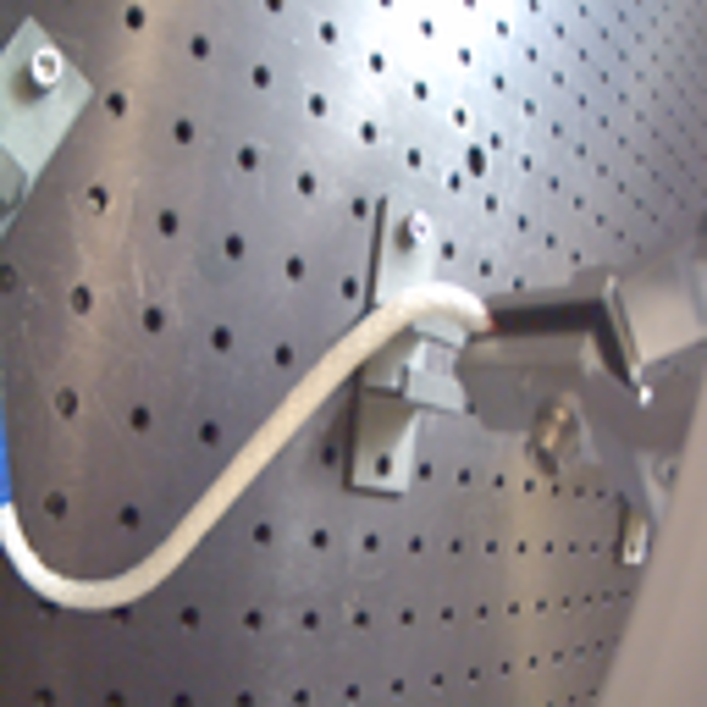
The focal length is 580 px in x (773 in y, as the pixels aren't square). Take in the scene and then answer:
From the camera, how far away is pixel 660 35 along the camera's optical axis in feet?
1.27

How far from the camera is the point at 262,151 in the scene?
0.658ft

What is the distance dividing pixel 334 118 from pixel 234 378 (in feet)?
0.28

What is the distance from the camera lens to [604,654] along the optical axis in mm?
344

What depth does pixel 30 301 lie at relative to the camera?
156mm

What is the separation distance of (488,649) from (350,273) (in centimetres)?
16.0

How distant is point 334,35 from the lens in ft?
0.71

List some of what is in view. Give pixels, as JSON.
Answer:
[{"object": "cable", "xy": [251, 472]}, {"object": "grey clip", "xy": [400, 345]}]

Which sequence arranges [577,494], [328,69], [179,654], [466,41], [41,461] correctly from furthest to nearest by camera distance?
[577,494]
[466,41]
[328,69]
[179,654]
[41,461]

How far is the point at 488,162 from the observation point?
26.8 centimetres

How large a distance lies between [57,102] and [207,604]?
0.13 metres

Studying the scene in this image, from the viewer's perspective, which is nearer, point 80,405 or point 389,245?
point 80,405

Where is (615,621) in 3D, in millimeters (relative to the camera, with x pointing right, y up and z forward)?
(173, -134, 351)

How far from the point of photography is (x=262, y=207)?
20.1cm

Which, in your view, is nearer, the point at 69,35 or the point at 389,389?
the point at 69,35

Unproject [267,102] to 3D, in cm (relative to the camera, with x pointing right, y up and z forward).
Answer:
(-3.3, 7.0, 20.1)

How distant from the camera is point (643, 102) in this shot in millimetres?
365

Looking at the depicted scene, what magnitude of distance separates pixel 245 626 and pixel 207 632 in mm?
15
